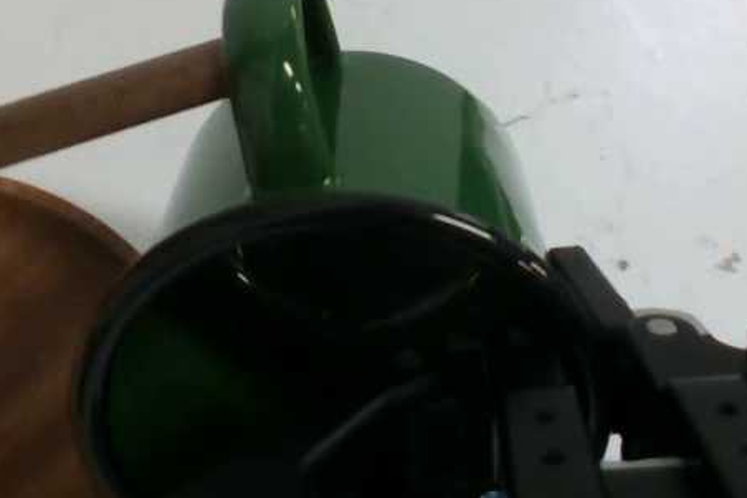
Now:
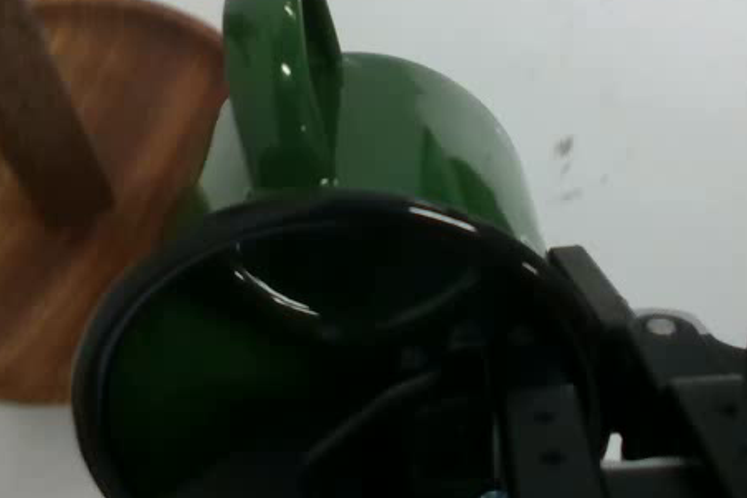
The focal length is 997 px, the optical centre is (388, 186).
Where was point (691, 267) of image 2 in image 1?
out of view
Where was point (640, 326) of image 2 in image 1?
on the gripper
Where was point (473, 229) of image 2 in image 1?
moved
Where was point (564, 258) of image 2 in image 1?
on the gripper
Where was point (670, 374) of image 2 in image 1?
on the gripper
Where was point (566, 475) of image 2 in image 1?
on the gripper
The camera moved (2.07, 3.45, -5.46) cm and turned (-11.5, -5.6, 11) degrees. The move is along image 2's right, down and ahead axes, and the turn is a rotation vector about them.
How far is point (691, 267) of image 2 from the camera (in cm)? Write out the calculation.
Match in image 1: out of view, so can't triangulate
Estimated depth ≈ 36.6 cm
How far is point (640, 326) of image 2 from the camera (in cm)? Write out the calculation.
Match in image 1: it moves with the camera, so can't triangulate
Estimated depth ≈ 15.4 cm
